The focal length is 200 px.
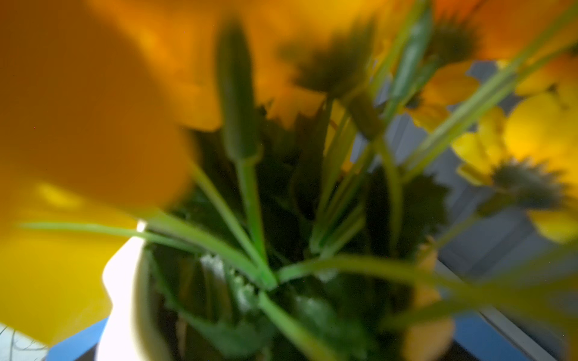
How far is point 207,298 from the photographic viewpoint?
0.12 m

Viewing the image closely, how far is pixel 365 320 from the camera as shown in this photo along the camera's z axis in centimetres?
6.9

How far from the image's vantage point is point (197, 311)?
113 millimetres

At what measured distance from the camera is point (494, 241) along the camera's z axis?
10.91 inches
